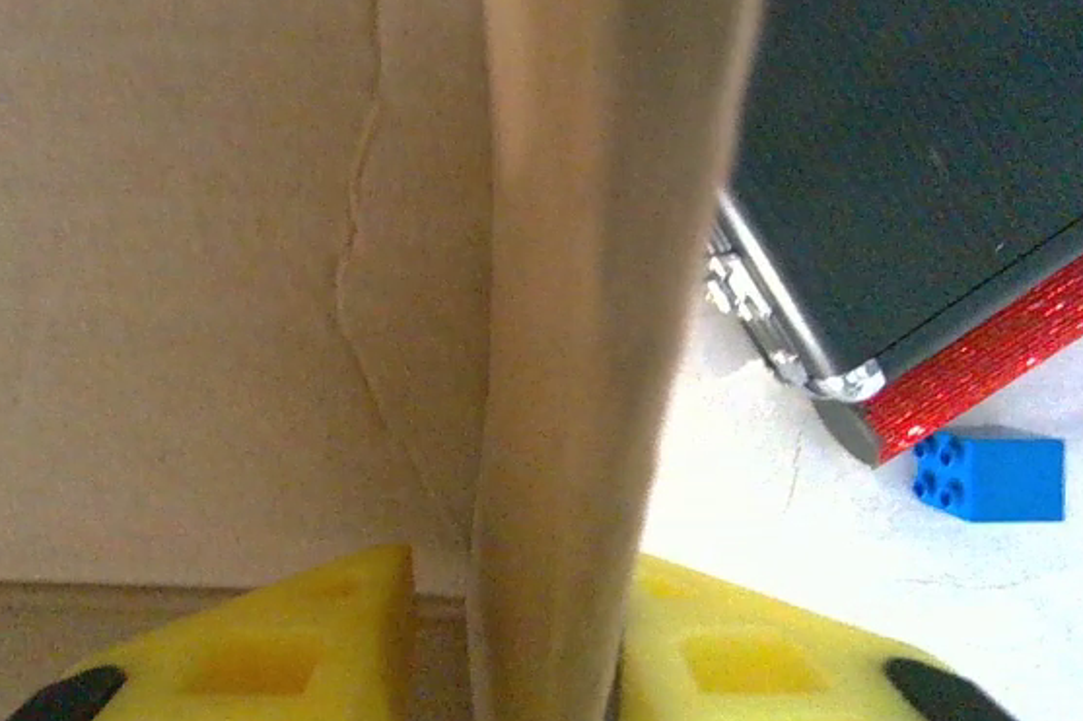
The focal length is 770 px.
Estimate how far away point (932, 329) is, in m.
0.249
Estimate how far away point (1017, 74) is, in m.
0.250
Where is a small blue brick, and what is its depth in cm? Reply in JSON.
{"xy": [978, 479], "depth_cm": 28.6}
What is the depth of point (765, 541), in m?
0.312
